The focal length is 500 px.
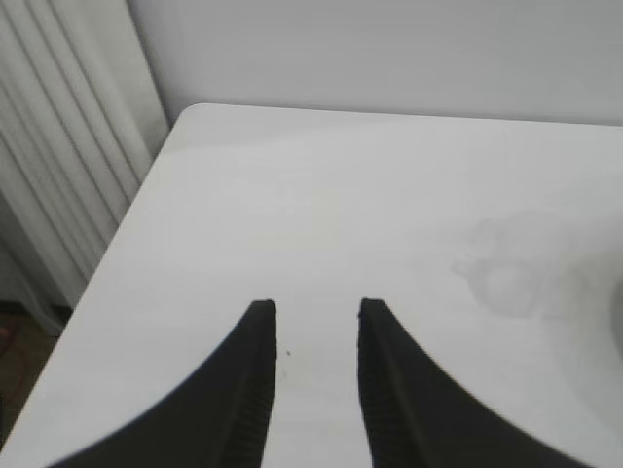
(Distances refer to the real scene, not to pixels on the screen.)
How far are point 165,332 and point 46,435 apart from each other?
11.8 centimetres

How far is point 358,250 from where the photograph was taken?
522 mm

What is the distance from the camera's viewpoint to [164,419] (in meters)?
0.072

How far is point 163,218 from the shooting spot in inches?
22.00

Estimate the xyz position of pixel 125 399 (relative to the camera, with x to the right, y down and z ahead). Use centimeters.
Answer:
(-16.0, 14.8, 42.2)

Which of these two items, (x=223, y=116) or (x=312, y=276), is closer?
(x=312, y=276)

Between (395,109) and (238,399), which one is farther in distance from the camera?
(395,109)

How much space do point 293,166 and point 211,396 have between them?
54.3 centimetres

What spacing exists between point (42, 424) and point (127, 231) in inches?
8.14

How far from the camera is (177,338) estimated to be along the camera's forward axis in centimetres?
45.8

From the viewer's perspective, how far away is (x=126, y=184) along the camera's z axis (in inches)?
24.70

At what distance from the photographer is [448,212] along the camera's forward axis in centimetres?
55.0

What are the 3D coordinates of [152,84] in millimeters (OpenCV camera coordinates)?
(-214, -176, 654)

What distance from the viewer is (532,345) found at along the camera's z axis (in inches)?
17.21

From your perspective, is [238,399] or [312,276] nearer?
[238,399]

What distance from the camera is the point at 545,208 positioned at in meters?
0.548

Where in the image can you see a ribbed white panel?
(58, 156)
